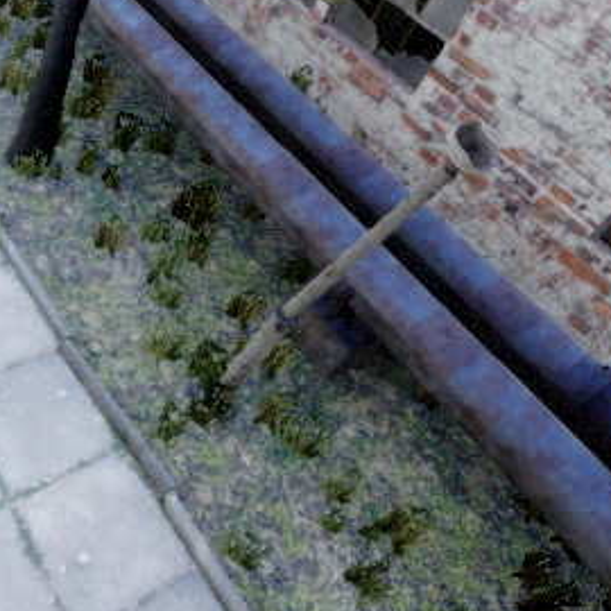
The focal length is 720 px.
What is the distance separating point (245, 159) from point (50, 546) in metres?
3.84

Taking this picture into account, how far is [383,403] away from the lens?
7.40 metres

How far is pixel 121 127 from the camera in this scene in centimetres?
781

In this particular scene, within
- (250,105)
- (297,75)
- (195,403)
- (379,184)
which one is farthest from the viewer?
(297,75)

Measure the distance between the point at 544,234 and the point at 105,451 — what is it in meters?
5.74

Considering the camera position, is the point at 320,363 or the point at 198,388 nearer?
the point at 198,388

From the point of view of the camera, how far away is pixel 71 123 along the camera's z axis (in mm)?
7977

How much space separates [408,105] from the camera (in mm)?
9546

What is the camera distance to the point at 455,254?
7.26 metres

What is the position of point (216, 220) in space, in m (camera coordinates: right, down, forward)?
(-0.91, -0.87, 7.30)

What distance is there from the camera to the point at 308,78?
10380mm

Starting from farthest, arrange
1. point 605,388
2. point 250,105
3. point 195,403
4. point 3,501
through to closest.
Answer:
1. point 250,105
2. point 605,388
3. point 195,403
4. point 3,501

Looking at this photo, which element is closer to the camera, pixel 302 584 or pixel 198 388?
pixel 302 584

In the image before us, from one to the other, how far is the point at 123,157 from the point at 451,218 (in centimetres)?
423

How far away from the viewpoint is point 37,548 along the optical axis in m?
4.98

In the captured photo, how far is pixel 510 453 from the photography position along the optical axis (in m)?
6.15

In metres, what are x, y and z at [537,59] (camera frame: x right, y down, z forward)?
(2.48, -2.74, 8.40)

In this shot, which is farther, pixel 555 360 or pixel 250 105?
pixel 250 105

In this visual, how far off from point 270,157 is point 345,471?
2865 mm

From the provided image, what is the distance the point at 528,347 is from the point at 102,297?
3747mm

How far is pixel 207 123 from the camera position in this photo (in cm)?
720

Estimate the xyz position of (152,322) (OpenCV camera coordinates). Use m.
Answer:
(-1.42, 0.15, 6.69)

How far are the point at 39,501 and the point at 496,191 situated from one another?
640cm
